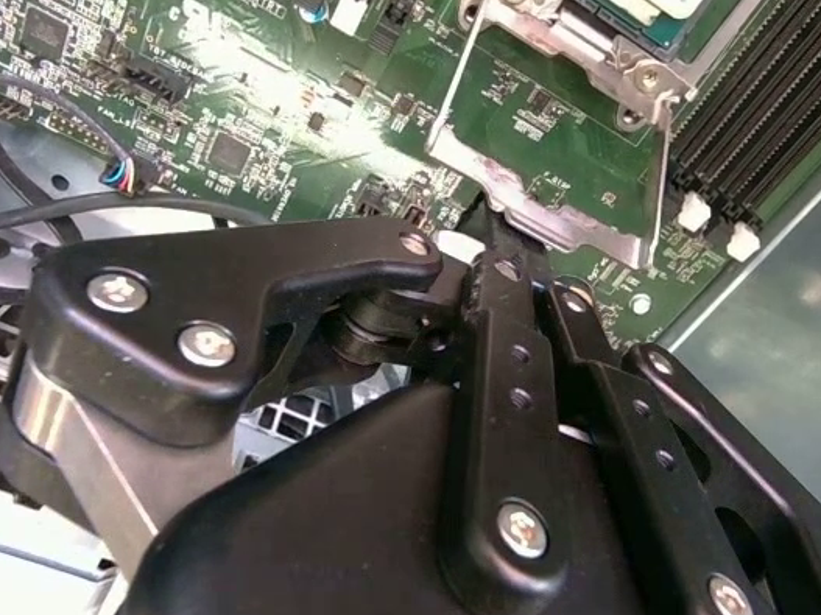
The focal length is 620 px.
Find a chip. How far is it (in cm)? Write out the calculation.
Location: (228, 154)
Opposite edges: (211, 146), (244, 163)
Apparent size = √((244 − 211)² + (163 − 146)²) = 37 px
Actual size ≈ 1.1 cm
Distance = focal length × actual size / apparent size = 620 × 1.1 / 37 = 18.4 cm
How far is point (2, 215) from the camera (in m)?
0.181
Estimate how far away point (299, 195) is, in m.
0.200
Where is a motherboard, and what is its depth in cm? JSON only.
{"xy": [276, 45], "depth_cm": 17.6}
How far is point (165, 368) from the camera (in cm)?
6.4
